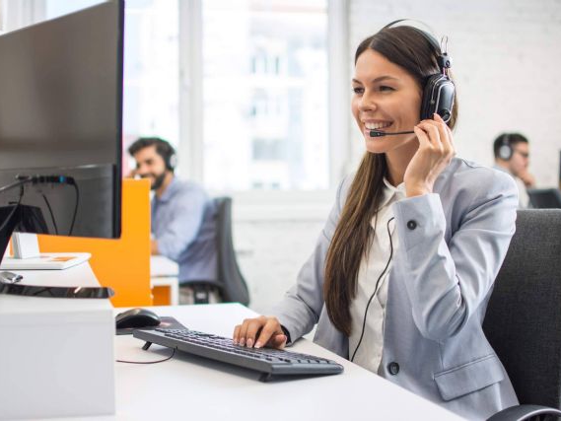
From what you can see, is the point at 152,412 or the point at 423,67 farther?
the point at 423,67

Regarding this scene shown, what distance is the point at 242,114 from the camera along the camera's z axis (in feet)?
15.6

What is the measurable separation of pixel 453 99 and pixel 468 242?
0.98 feet

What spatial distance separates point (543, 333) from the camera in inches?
48.1

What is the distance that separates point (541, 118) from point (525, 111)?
132 millimetres

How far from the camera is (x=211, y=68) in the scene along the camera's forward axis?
4.69 m

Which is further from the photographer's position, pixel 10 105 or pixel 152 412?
pixel 10 105

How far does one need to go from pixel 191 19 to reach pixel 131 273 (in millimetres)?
2816

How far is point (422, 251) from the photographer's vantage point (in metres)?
1.15

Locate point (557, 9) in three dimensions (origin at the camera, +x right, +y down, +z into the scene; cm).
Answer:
(192, -140, 504)

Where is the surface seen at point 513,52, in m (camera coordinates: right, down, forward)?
(1.60, -1.08, 4.98)

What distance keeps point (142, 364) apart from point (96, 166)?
1.18 feet

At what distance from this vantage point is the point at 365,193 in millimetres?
1476

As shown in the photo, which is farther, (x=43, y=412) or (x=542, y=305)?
(x=542, y=305)

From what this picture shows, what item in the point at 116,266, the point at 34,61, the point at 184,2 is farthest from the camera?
the point at 184,2

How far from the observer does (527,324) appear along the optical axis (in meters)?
1.25

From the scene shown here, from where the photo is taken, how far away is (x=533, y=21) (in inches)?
197

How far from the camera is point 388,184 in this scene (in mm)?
1491

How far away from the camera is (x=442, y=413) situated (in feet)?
2.89

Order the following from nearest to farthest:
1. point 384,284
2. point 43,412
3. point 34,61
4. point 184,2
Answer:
point 43,412 < point 34,61 < point 384,284 < point 184,2

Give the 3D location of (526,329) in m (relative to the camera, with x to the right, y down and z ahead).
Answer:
(0.42, 0.21, 1.25)

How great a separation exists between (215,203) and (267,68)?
4.55 ft

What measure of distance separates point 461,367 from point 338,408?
41 centimetres
